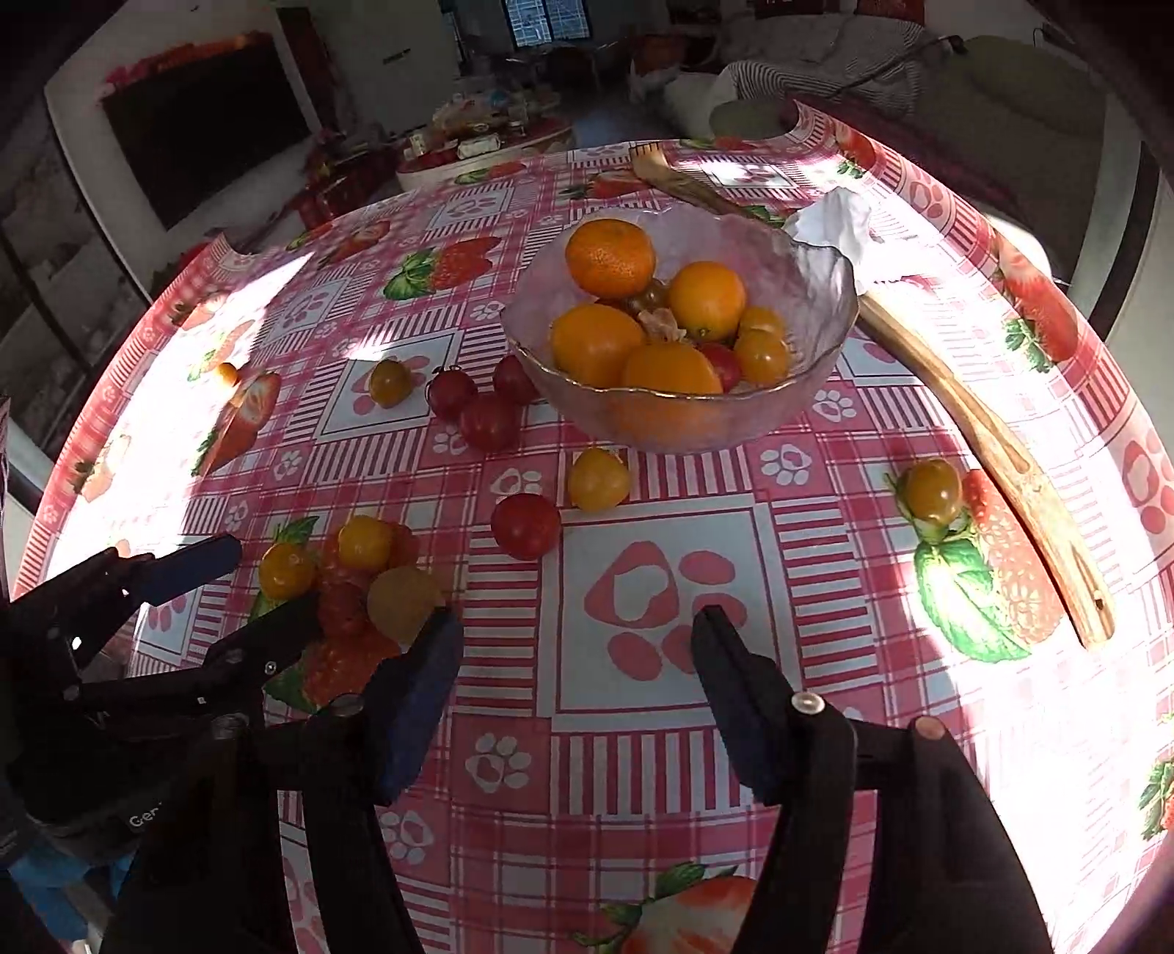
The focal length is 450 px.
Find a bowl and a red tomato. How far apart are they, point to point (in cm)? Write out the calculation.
Bowl: at (789, 276), depth ≈ 16.0 cm
Red tomato: at (527, 525), depth ≈ 13.4 cm
Difference across the image ≈ 14.7 cm
Depth difference = 16.0 - 13.4 = 2.6 cm
Distance = sqrt(difference across the image^2 + depth difference^2) = sqrt(14.7^2 + 2.6^2) = 14.9 cm
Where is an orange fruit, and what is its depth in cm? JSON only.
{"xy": [609, 253], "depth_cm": 15.5}
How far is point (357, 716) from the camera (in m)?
0.067
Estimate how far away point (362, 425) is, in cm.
19.9
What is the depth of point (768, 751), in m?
0.060
